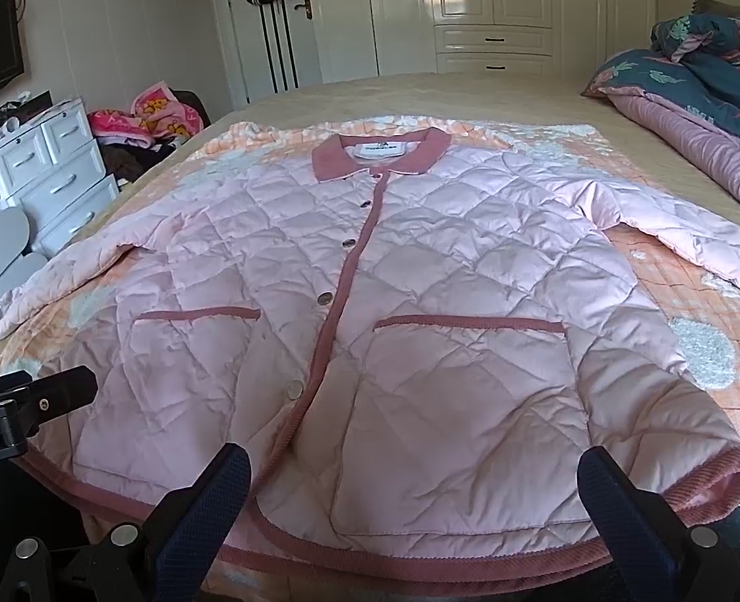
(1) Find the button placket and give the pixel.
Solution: (345, 280)
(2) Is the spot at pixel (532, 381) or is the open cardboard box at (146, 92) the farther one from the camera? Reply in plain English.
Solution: I can't answer that: there isn't an open cardboard box in the photo.
